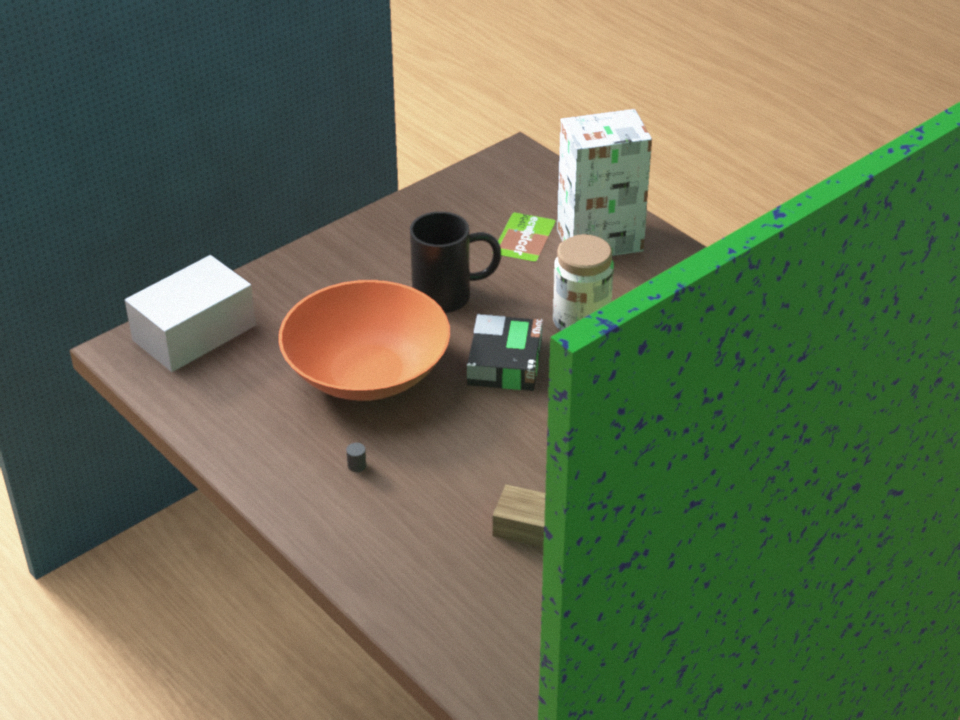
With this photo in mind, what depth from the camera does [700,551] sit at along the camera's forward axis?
4.114 feet

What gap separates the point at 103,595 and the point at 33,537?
5.06 inches

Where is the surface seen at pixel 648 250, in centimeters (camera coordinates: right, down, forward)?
(19.8, -12.9, 191.7)

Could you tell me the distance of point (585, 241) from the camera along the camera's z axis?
1.76m

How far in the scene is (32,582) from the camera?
2.34 meters

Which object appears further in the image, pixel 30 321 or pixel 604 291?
pixel 30 321

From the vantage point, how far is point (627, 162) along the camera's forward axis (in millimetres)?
1826

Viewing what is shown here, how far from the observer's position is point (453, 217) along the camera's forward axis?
5.954 ft

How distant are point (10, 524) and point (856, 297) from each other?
5.204ft

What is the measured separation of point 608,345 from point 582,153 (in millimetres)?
817

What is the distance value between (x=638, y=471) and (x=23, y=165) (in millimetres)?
1115

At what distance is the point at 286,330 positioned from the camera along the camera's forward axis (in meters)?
1.73

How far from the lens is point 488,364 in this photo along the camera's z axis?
1718 millimetres

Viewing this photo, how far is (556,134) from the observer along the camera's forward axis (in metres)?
3.22

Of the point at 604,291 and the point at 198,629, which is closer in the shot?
the point at 604,291

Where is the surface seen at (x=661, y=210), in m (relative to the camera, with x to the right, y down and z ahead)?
(0.337, -0.278, 3.024)

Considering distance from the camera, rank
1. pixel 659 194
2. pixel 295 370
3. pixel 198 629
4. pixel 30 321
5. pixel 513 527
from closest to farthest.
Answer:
pixel 513 527 < pixel 295 370 < pixel 30 321 < pixel 198 629 < pixel 659 194
